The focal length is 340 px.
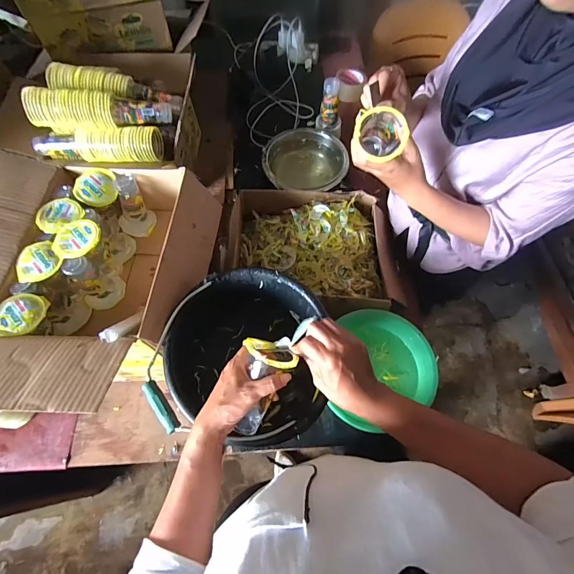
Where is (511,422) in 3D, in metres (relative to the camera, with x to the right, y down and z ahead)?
(0.882, 0.533, 1.318)

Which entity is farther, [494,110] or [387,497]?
[494,110]

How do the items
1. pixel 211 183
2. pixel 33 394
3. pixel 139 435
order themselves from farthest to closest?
pixel 211 183, pixel 139 435, pixel 33 394

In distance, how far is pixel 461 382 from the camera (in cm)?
138.9

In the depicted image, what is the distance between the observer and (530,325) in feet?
4.949

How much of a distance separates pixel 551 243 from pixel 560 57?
1069mm

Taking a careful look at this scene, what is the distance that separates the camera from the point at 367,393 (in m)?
0.416

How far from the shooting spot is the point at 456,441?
1.275 ft

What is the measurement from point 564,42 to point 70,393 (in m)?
0.749

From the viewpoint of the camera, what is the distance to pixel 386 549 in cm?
23.2

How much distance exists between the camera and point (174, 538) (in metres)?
0.360

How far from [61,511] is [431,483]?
4.724 feet

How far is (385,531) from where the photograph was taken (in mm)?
243

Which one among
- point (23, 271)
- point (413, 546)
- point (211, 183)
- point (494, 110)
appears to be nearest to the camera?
point (413, 546)

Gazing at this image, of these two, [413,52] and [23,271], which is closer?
[23,271]

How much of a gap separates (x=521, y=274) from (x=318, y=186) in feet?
3.377

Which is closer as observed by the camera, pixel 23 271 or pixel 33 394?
pixel 33 394

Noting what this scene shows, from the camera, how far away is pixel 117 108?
709 mm

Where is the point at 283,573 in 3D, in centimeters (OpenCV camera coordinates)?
(-0.2, 19.3, 22.6)

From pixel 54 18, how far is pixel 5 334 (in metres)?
0.795

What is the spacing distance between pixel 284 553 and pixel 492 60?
670 millimetres

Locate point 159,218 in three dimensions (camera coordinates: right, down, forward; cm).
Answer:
(-27.5, -14.8, 72.2)

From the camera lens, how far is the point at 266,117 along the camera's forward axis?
1.031 metres
